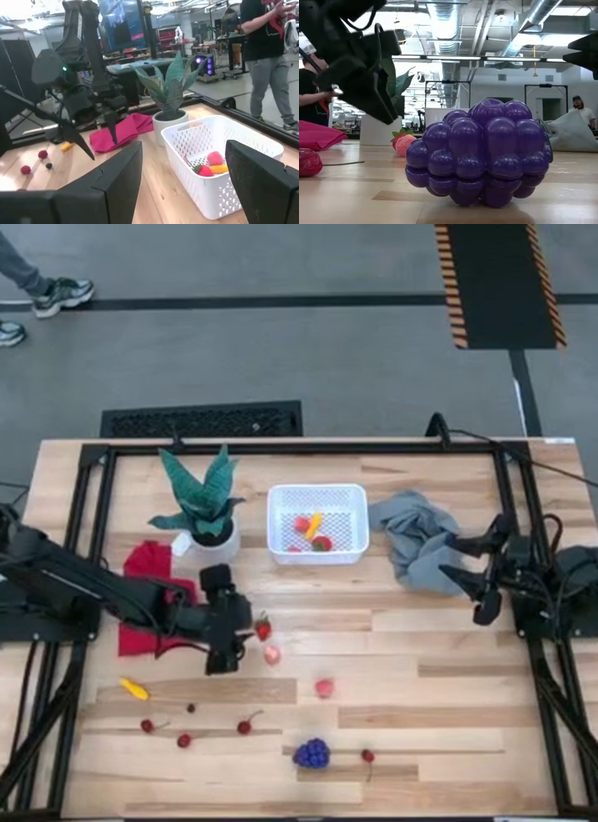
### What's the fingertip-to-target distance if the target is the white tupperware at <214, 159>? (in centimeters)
32.7 cm

